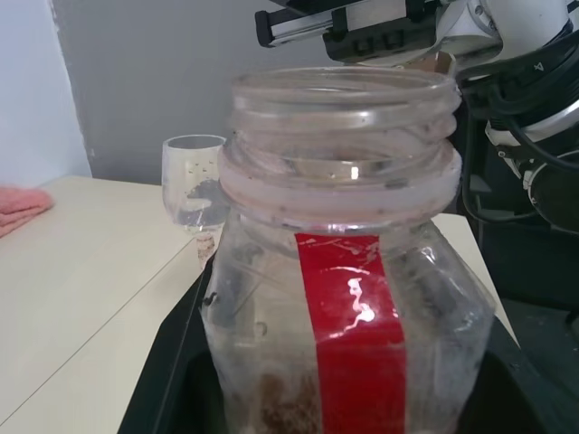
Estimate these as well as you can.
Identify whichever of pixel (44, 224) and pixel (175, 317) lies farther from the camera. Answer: Pixel (44, 224)
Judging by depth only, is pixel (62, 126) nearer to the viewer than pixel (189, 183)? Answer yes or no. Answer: No
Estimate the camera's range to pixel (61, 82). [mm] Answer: 712 mm
